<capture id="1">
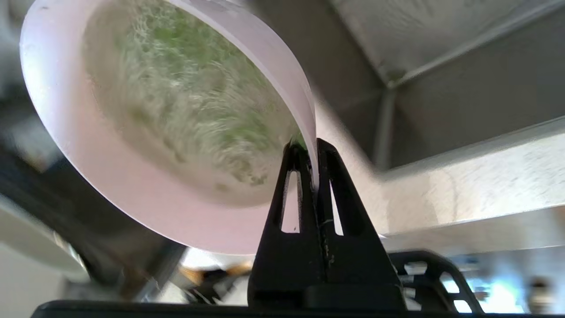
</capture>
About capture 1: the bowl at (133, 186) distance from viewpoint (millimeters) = 155
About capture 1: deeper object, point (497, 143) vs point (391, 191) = point (391, 191)
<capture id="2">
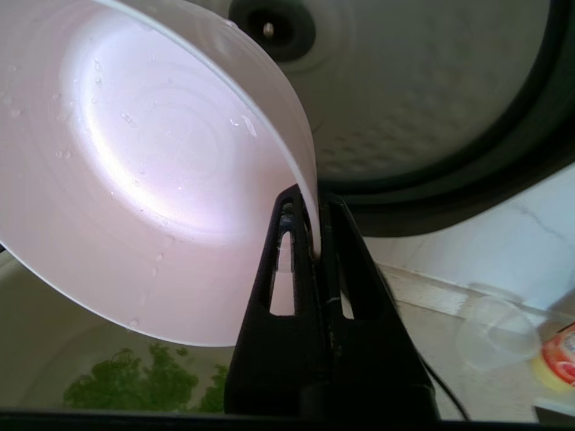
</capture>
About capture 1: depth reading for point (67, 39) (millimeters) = 114
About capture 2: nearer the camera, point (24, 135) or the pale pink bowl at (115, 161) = point (24, 135)
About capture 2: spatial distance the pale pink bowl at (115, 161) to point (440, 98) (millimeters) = 149
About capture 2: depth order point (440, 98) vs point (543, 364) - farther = point (543, 364)
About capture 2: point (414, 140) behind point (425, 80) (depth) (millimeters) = 33
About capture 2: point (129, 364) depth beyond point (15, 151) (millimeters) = 165
